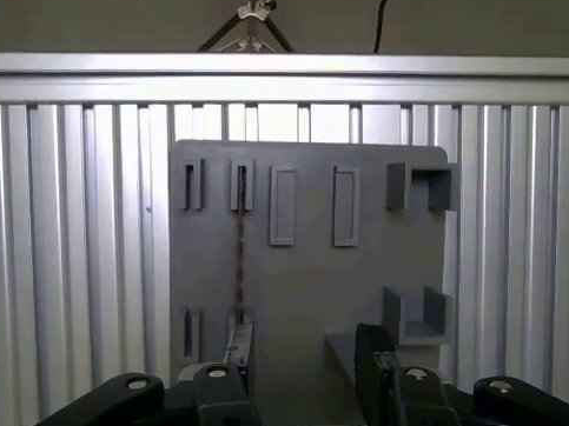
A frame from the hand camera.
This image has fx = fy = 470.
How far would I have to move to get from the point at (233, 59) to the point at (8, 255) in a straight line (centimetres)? ~22.0 centimetres
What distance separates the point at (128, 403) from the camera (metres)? ~0.098 metres
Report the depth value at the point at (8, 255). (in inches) ~13.1 inches
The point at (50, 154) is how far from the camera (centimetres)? ~33.2 centimetres
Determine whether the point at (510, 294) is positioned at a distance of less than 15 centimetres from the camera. no
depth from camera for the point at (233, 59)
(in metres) ~0.341 metres
